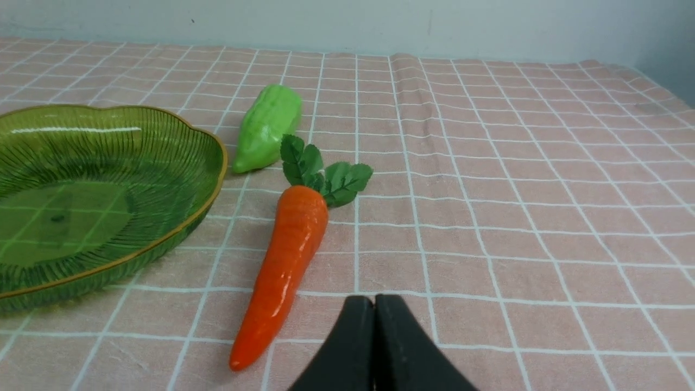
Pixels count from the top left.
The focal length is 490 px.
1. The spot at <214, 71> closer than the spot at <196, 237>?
no
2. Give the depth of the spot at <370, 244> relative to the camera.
36.9 cm
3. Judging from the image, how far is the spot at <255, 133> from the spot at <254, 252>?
12.8 cm
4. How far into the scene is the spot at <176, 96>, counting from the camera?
56.4 cm
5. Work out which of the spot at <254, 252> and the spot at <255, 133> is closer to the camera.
the spot at <254, 252>
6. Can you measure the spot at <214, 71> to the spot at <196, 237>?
34.4 cm
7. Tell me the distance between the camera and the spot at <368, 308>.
10.6 cm
